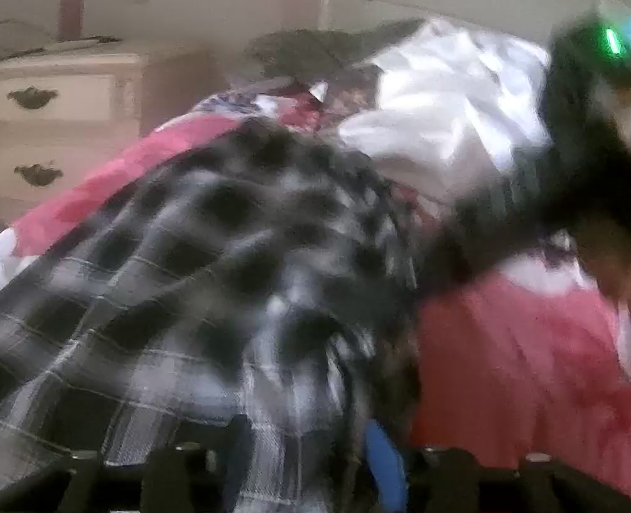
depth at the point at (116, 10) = 115 cm.
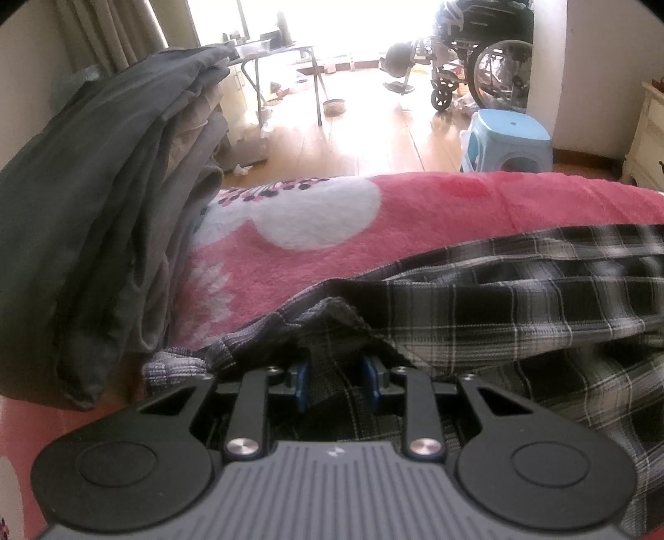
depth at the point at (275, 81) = 199 cm.
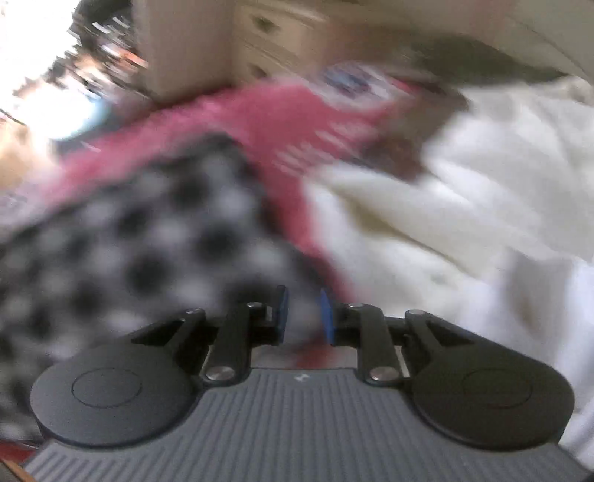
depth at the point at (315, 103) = 34 cm.
